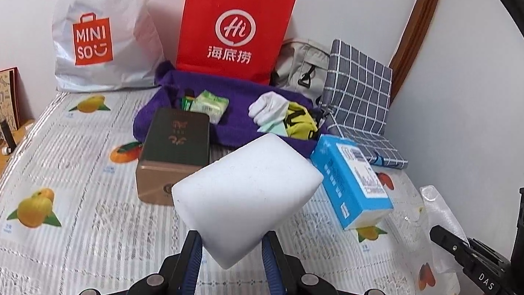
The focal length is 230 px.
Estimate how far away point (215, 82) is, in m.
0.474
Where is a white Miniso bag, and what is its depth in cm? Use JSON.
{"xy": [107, 45], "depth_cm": 30.8}
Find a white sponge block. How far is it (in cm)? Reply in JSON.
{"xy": [238, 197], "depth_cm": 11.4}
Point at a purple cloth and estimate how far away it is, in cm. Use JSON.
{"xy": [235, 129], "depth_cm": 34.2}
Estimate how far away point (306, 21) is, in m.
0.496
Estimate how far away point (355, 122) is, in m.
0.531
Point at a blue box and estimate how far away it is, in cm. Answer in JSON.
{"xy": [360, 200], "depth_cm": 27.7}
